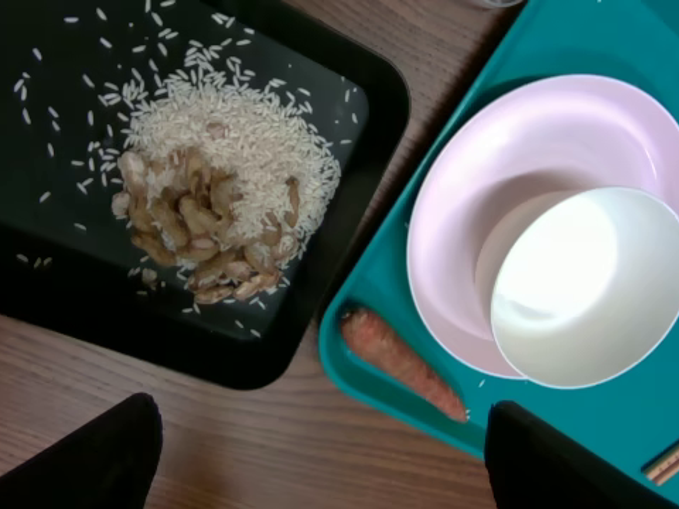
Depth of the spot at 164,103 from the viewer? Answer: 0.232m.
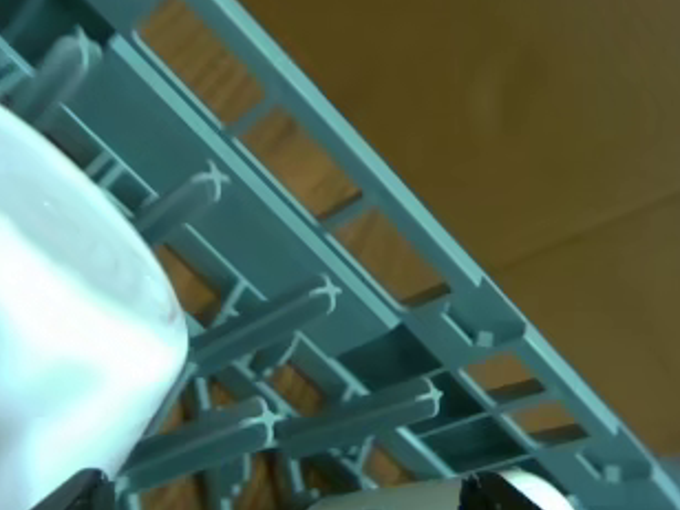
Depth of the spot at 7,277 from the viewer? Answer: 0.121m.
